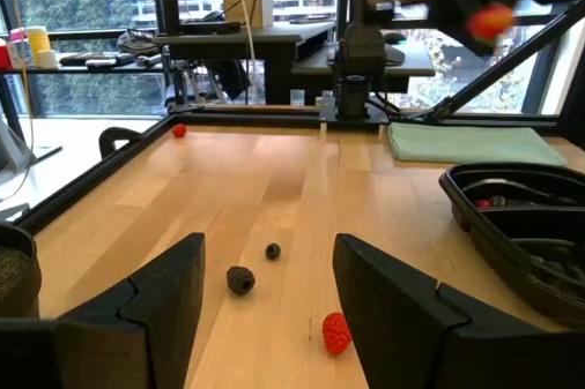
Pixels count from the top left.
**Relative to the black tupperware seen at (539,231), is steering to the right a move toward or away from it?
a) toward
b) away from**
a

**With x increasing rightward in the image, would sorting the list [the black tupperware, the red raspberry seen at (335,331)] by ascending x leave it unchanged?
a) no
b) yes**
a

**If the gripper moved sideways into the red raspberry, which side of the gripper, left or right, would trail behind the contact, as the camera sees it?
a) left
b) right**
a

